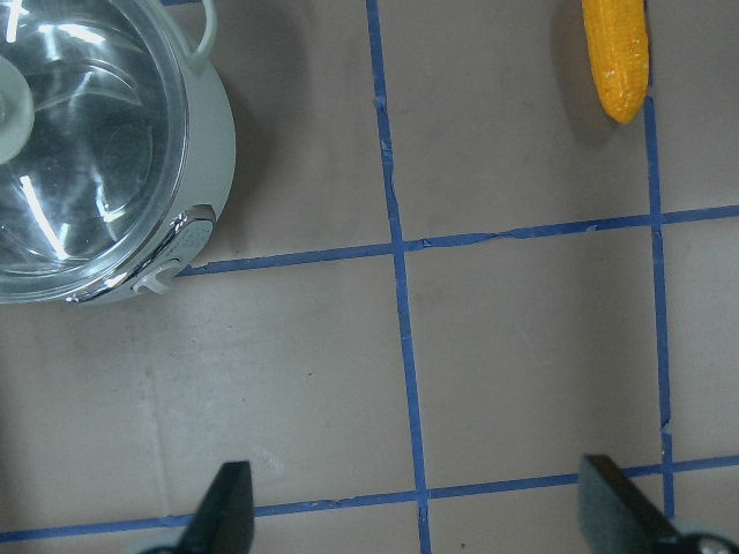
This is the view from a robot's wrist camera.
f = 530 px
Compute the distance along the gripper's forward axis from the finger tips to the corn.
About 29.4 centimetres, forward only.

the move, not forward, that aims the claw at the corn?
The move is 18.4 centimetres to the right and 23.9 centimetres up.

